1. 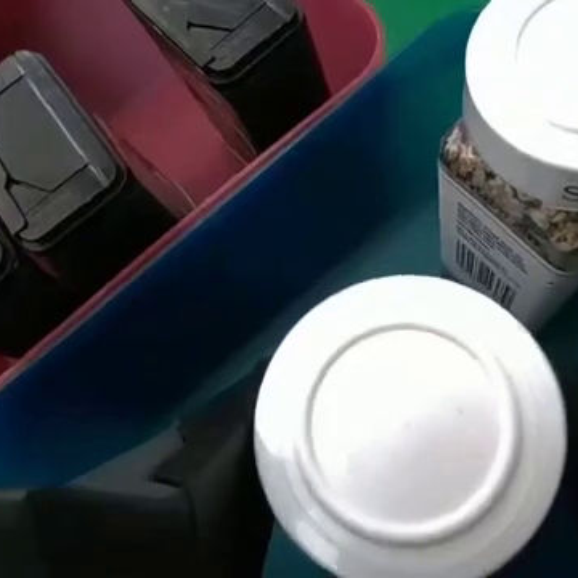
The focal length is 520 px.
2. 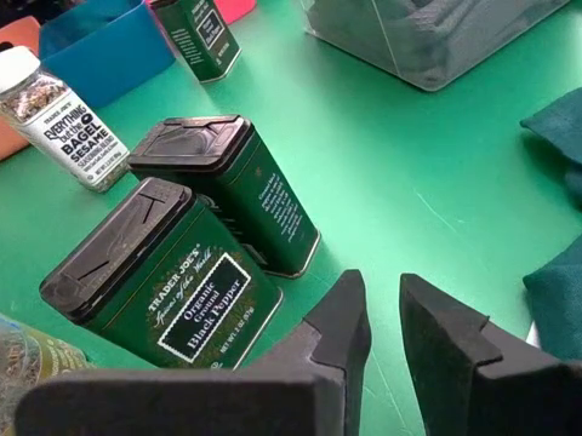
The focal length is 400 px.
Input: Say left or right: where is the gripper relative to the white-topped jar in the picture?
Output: Right.
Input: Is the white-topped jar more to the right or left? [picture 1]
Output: Right.
